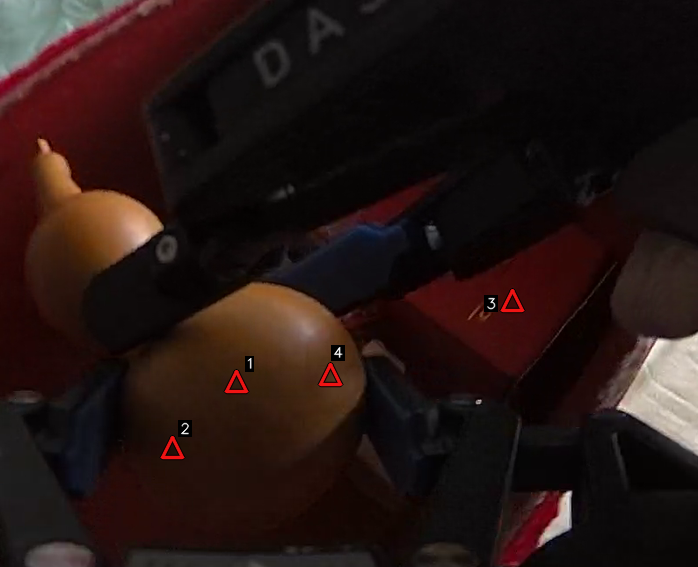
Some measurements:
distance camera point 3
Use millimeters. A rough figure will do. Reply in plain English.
The distance from the camera to point 3 is 241mm.
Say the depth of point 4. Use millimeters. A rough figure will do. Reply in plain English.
In this image, the depth of point 4 is roughly 126mm.
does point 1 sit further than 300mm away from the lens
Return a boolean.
false
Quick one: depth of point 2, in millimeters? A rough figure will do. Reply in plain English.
The photo places point 2 at a depth of 119mm.
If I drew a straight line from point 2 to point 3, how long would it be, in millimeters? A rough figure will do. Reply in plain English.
Between point 2 and point 3, the distance is 156mm.
